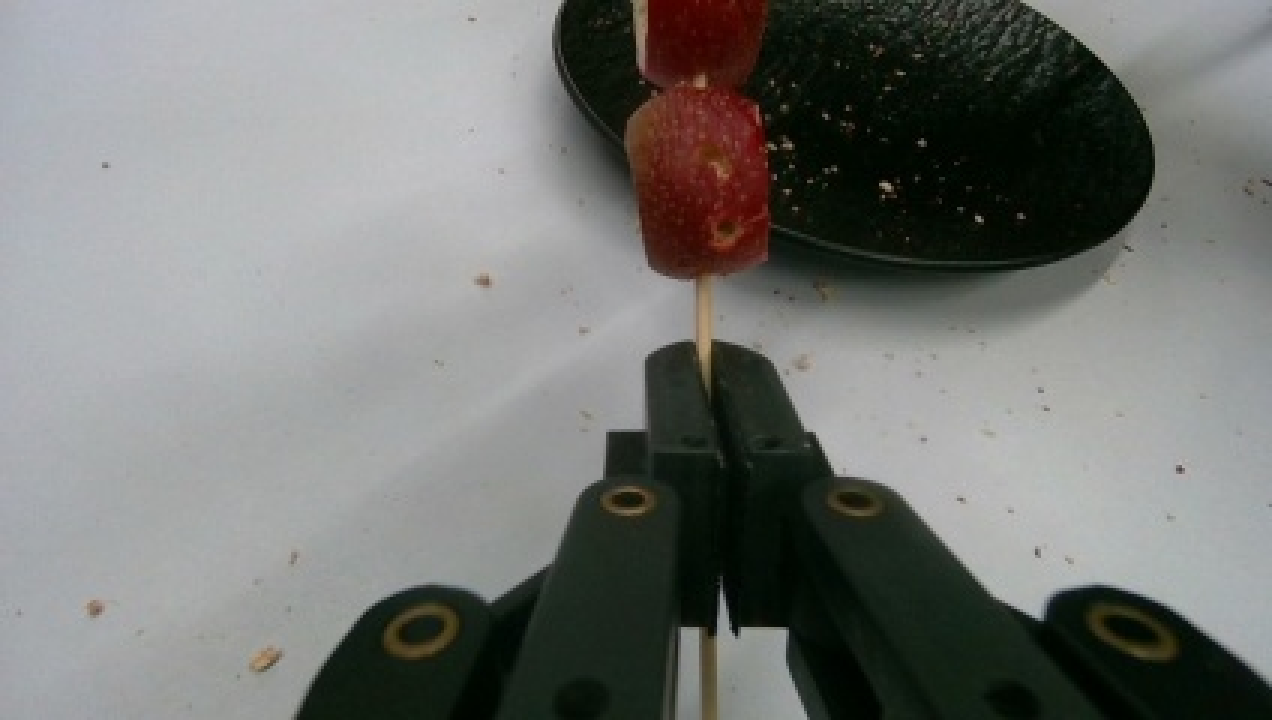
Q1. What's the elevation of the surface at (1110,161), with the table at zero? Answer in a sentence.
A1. Measured up from the table, the surface at (1110,161) is at 1.9 cm.

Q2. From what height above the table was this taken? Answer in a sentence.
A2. The camera is 13.7 cm above the table.

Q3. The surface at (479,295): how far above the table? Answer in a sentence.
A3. The surface at (479,295) is 0.0 cm above the table.

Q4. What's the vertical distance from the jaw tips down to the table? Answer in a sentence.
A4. The fingertips are 4.2 cm off the table.

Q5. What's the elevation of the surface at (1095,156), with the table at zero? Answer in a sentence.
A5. The surface at (1095,156) is 1.7 cm above the table.

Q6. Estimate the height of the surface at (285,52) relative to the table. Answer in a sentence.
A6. The surface at (285,52) is 0.0 cm above the table.

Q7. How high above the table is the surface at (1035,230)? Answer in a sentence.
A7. Relative to the table, the height of the surface at (1035,230) is 1.9 cm.

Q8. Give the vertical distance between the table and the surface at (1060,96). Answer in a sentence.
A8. Relative to the table, the height of the surface at (1060,96) is 1.6 cm.

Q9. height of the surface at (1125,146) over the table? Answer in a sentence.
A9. Measured up from the table, the surface at (1125,146) is at 2.0 cm.

